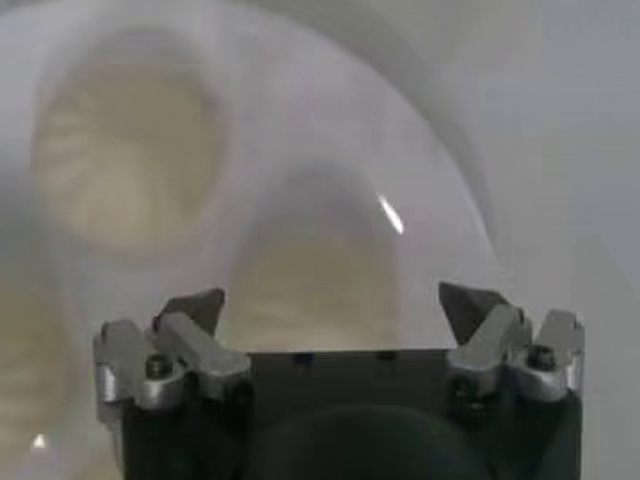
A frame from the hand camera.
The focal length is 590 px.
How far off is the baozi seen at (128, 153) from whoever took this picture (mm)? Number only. 271
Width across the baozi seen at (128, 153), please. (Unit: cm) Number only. 8.4
